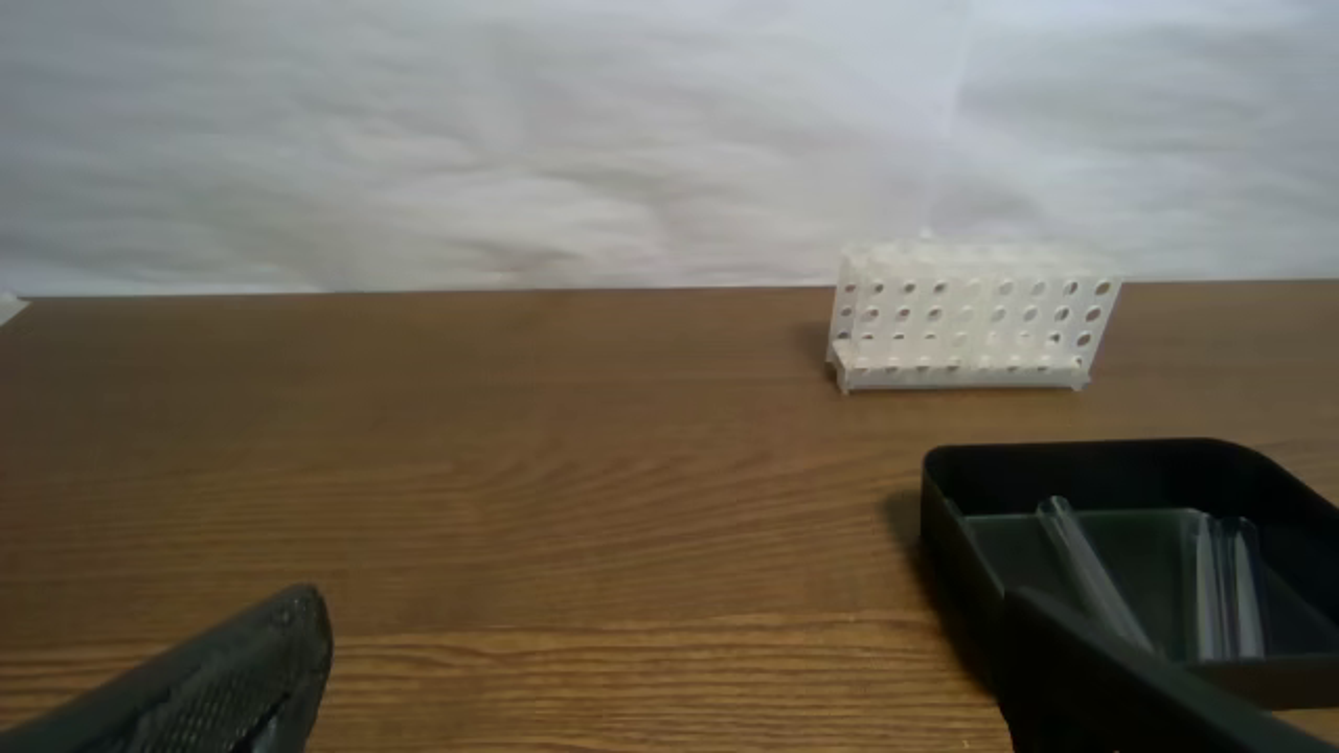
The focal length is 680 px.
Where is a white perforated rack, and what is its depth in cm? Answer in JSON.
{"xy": [955, 314], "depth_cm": 45.7}
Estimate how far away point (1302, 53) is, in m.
0.561
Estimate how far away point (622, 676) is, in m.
0.286
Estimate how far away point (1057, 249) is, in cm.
47.4
